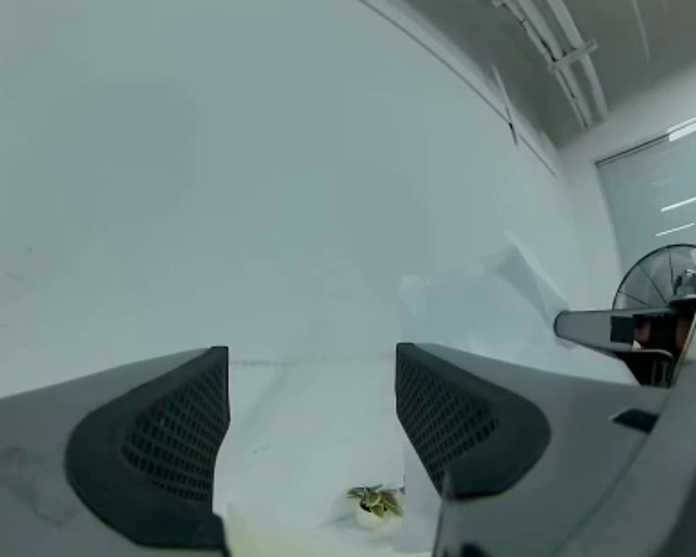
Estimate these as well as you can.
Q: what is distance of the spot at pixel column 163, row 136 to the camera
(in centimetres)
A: The camera is 29.6 cm from the spot at pixel column 163, row 136.
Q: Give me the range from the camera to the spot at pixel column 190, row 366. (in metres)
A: That's 0.074 m.
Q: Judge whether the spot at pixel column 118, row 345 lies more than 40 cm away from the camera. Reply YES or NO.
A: NO
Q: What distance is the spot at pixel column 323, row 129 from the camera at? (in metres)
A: Approximately 0.471 m.
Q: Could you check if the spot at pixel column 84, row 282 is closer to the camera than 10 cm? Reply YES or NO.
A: NO
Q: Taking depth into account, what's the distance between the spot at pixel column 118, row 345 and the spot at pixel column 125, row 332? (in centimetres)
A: 1.8 cm
